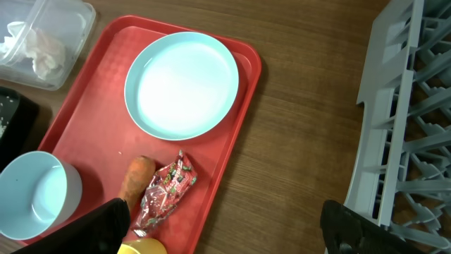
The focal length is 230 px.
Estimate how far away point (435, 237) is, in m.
0.212
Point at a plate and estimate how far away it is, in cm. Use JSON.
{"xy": [182, 81], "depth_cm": 37.9}
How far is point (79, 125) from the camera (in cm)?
38.7
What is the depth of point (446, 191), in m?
0.220
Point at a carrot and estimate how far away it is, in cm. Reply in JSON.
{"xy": [139, 173], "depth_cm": 31.2}
